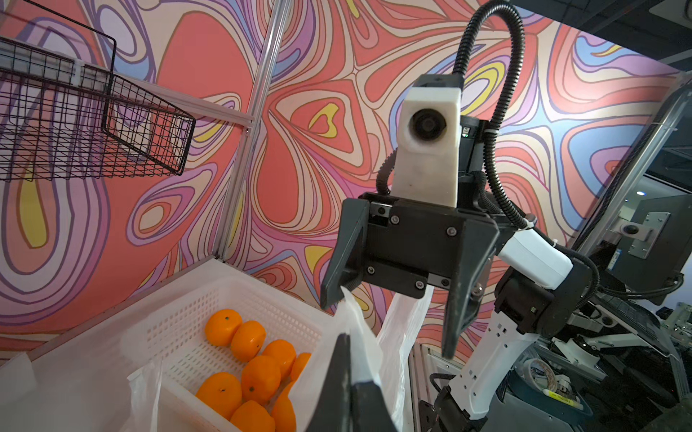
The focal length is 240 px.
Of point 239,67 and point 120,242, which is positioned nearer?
point 120,242

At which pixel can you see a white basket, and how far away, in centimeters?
(180,329), 48.7 centimeters

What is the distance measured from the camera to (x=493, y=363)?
1.420ft

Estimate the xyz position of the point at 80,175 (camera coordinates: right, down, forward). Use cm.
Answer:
(-45.3, -5.9, 41.1)

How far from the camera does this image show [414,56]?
2.161ft

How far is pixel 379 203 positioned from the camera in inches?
7.57

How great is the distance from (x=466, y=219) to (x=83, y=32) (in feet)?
1.848

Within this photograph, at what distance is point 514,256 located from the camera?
13.24 inches

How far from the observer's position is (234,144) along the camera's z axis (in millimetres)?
758

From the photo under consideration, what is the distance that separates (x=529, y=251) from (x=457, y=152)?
0.269 meters

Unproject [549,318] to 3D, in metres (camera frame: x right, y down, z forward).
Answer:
(0.309, 0.153, 0.369)

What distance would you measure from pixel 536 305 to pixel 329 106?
659 mm

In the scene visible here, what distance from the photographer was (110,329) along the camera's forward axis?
1.612 feet

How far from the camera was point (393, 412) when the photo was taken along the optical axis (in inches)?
6.48

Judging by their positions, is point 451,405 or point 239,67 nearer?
point 451,405

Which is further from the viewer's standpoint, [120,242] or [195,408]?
[120,242]

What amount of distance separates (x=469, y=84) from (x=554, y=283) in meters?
0.508

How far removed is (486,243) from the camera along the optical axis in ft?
0.476
